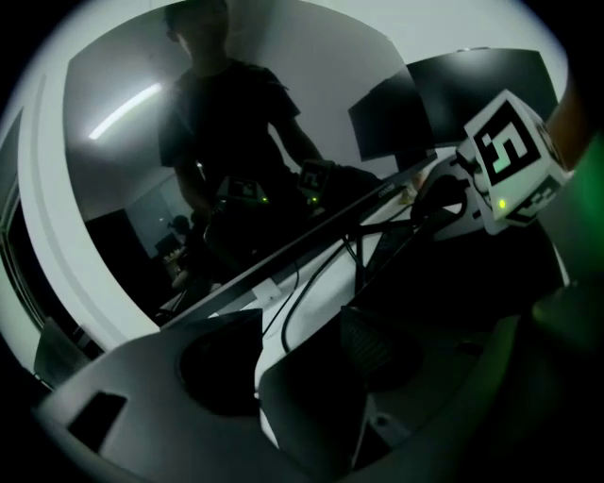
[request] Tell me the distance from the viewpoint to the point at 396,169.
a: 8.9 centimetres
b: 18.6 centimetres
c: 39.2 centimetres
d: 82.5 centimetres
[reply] b: 18.6 centimetres
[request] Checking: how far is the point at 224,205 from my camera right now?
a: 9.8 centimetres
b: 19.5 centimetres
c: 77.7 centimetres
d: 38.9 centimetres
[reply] a: 9.8 centimetres
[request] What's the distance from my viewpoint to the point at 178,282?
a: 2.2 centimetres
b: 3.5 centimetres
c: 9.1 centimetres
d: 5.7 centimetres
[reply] c: 9.1 centimetres
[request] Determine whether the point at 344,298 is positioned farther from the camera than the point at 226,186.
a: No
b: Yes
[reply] b: Yes
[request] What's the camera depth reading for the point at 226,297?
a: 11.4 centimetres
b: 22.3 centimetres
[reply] a: 11.4 centimetres
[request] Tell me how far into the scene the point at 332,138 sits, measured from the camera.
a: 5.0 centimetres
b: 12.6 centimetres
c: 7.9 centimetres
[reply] b: 12.6 centimetres
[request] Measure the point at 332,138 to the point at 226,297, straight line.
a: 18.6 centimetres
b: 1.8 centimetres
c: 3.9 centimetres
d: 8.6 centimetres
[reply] a: 18.6 centimetres
